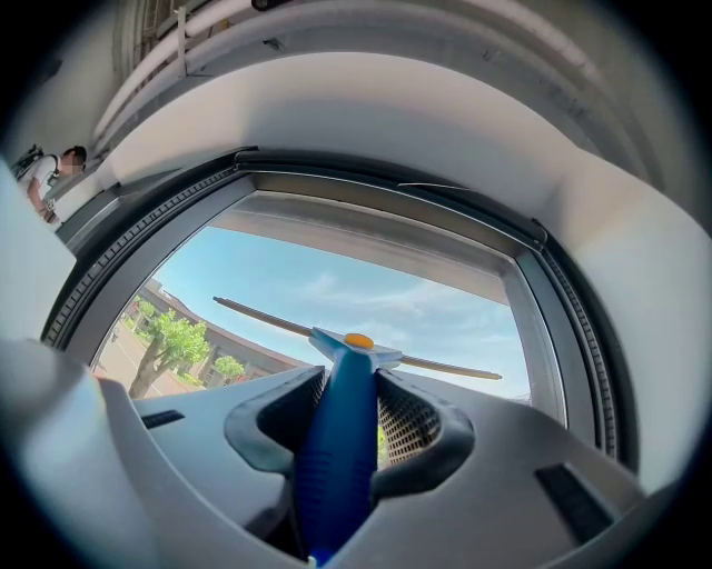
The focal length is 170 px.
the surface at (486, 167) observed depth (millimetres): 290
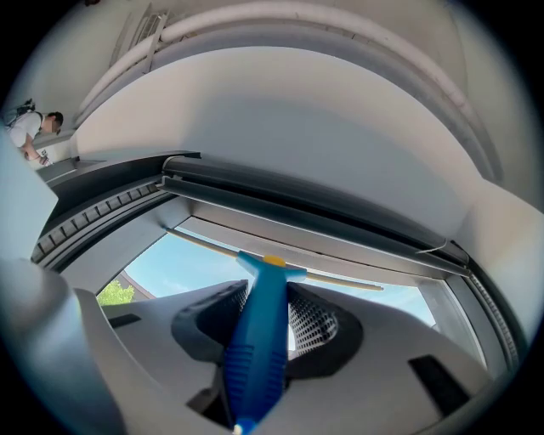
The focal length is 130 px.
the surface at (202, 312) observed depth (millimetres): 51
